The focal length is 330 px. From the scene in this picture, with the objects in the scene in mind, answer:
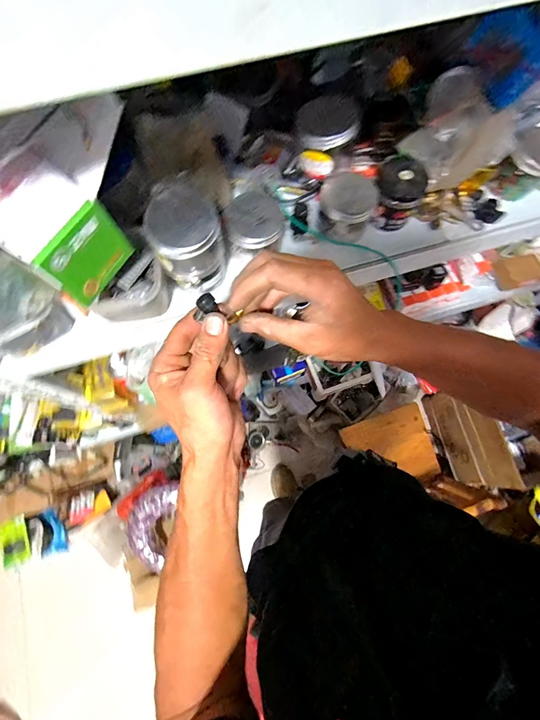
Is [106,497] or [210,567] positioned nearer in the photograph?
[210,567]

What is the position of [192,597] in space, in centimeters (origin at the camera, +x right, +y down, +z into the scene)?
(-6.8, 20.8, 28.9)

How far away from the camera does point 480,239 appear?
53.5 centimetres

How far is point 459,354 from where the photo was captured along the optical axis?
1.063 ft

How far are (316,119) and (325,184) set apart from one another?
10.8 cm

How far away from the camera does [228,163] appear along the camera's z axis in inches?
22.38

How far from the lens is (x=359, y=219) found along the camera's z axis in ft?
1.623

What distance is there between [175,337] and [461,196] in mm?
539

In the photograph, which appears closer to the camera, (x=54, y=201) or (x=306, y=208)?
(x=54, y=201)

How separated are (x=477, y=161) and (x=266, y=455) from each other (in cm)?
125.2

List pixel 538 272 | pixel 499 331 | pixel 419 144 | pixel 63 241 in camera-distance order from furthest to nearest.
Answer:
pixel 499 331 > pixel 538 272 > pixel 419 144 > pixel 63 241

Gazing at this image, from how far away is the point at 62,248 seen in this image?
0.327m

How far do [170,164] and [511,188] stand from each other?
0.535 m

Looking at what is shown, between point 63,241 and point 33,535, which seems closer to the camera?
point 63,241

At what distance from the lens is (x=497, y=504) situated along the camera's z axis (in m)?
0.887

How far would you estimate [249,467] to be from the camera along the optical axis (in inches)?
56.10

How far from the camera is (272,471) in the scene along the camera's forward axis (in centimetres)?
145.3

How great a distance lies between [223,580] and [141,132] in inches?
21.06

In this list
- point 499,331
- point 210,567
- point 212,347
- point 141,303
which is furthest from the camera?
point 499,331

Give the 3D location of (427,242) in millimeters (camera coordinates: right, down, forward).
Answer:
(264, -196, 551)

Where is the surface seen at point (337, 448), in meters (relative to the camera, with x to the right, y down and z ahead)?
(0.277, 0.362, 1.346)

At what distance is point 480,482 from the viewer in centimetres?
128.9

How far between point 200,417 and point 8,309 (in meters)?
0.335
